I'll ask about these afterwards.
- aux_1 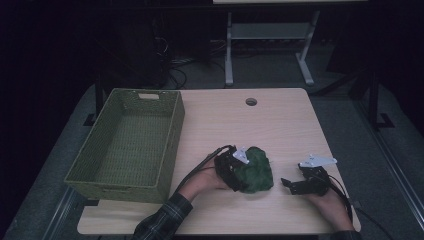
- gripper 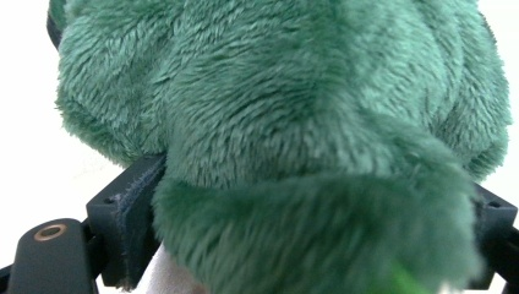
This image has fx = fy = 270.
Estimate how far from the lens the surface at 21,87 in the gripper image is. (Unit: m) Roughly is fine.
0.12
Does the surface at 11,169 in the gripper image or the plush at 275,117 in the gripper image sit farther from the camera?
surface at 11,169 in the gripper image
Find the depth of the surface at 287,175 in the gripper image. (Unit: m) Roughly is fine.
0.07
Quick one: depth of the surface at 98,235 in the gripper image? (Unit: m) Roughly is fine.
0.08
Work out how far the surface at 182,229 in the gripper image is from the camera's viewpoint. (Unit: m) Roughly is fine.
0.07
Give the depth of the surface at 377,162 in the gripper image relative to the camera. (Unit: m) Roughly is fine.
0.07
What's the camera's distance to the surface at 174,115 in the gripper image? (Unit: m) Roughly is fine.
0.08
